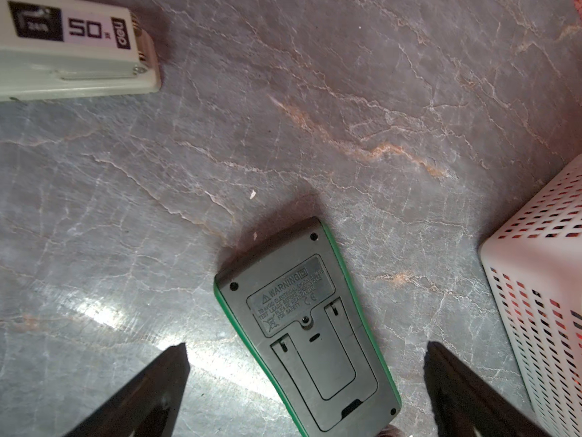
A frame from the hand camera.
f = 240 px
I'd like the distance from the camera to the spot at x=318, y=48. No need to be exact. Estimated at 18 centimetres.
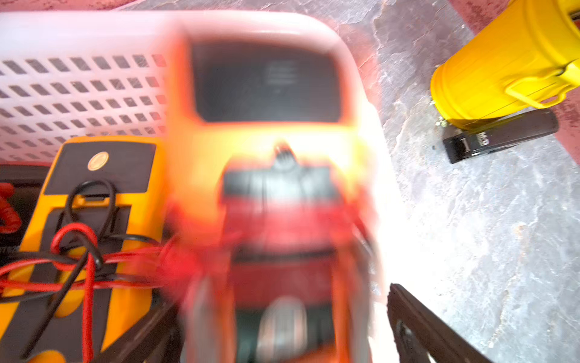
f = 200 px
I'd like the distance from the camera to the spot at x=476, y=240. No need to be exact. Estimated at 23 centimetres.
